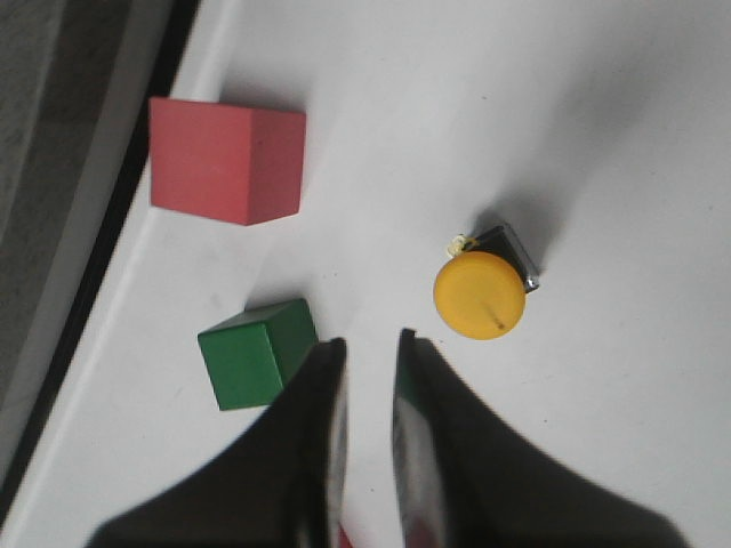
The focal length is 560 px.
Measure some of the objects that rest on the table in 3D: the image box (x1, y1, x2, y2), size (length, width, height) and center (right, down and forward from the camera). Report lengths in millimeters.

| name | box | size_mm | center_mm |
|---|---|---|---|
| red object | [150, 97, 306, 225] | [62, 57, 60] | [-72, -64, 308] |

